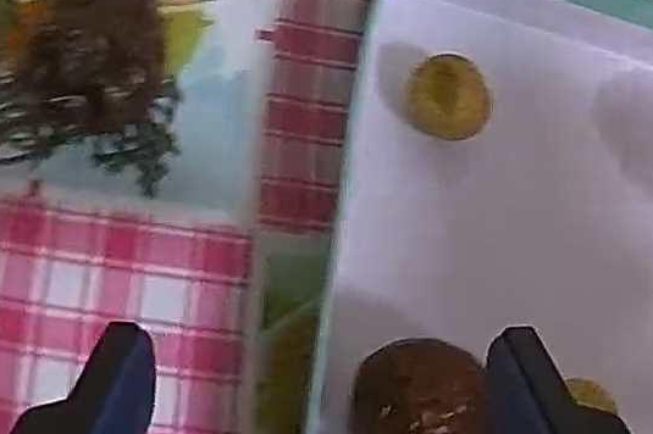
<question>quick one: in the image, would the dark brown fruit at <424, 409> go down or up to get to the small yellowish fruit at <448, 98>?</question>
<answer>up</answer>
<question>Would the gripper, opening to 10 mm, be wide enough for the small yellowish fruit at <448, 98>? Write 1 for yes and 0 for no.</question>
<answer>0</answer>
<question>Does the small yellowish fruit at <448, 98> need moving right or left to be centred horizontally in the frame?</question>
<answer>left</answer>
